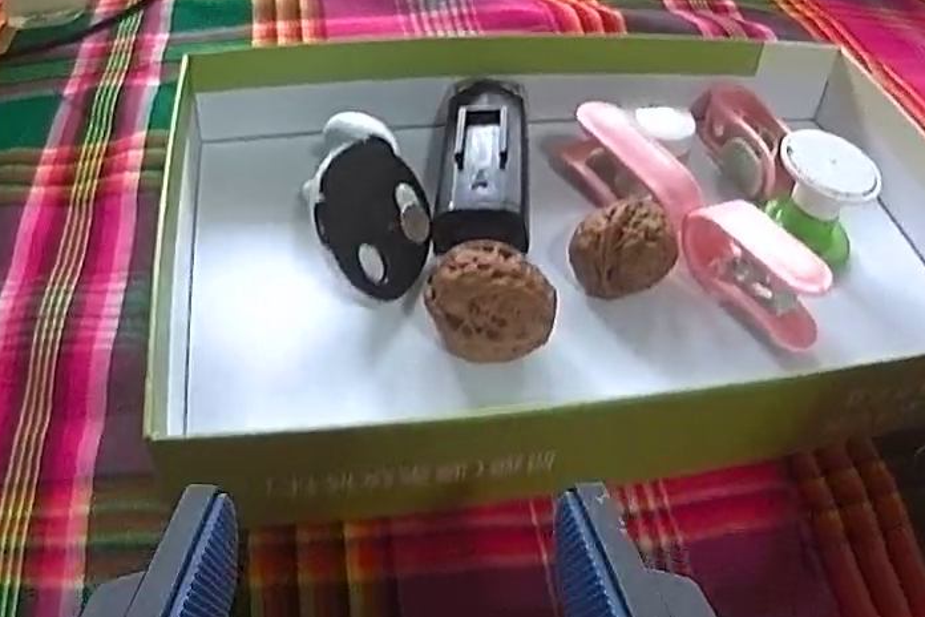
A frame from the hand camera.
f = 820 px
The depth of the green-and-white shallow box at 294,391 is 7.8 inches.
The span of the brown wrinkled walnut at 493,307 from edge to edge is 1.1 inches.
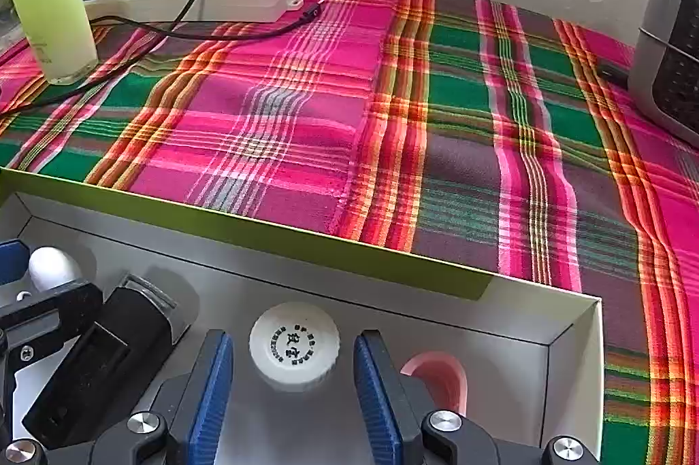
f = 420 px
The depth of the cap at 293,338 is 4.7 inches.
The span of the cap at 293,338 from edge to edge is 1.0 inches.
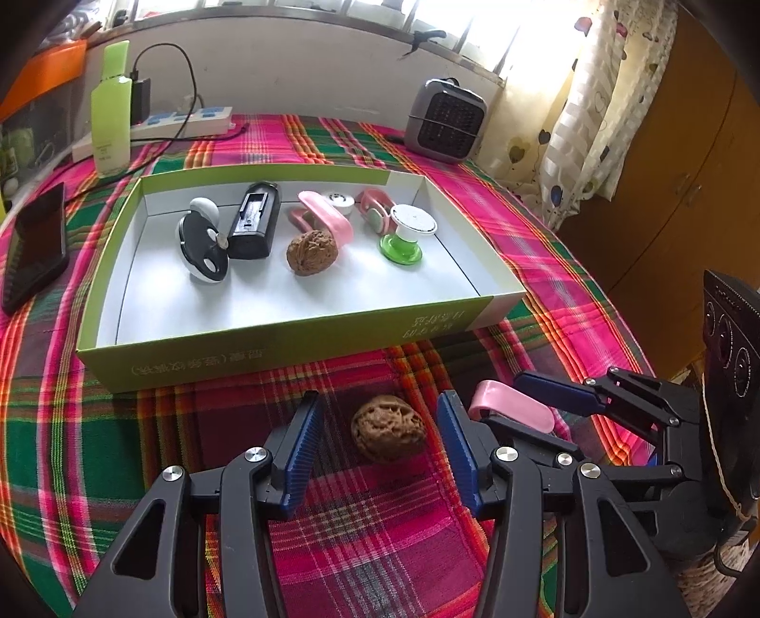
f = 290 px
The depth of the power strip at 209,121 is 10.4 inches.
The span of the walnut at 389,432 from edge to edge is 1.1 inches.
